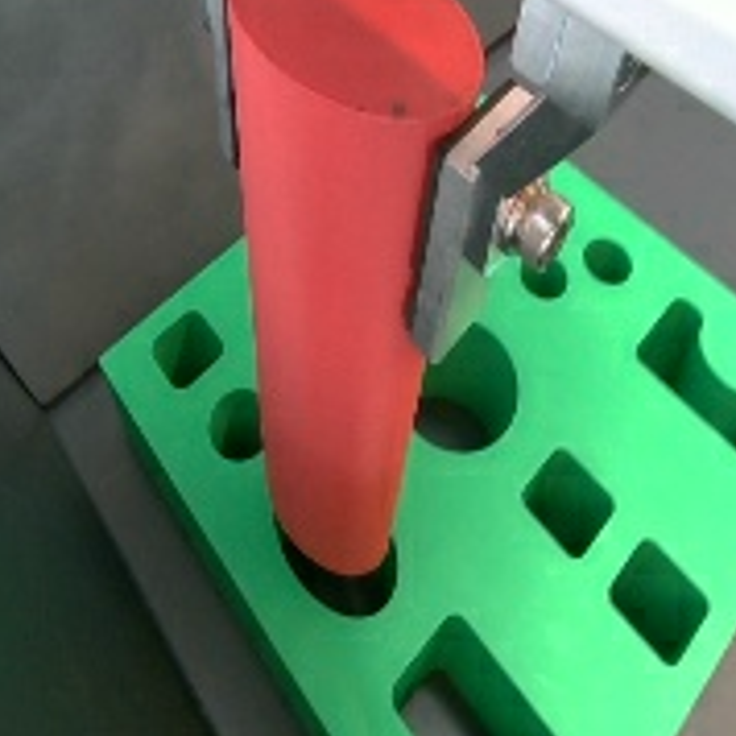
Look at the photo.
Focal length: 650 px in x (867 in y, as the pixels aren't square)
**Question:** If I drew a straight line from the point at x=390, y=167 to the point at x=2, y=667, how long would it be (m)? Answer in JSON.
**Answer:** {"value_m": 0.125}

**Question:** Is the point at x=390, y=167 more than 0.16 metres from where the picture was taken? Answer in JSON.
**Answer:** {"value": false}

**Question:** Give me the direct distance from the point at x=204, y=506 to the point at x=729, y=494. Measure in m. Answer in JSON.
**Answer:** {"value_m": 0.202}

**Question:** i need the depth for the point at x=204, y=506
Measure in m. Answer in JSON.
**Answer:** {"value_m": 0.250}

